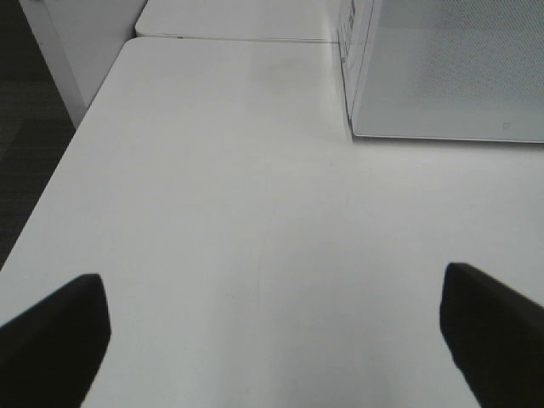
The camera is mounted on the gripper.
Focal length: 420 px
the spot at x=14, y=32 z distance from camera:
209.7cm.
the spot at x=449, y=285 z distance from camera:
11.6cm.
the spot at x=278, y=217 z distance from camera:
44.8cm.
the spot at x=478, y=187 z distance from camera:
47.6cm.
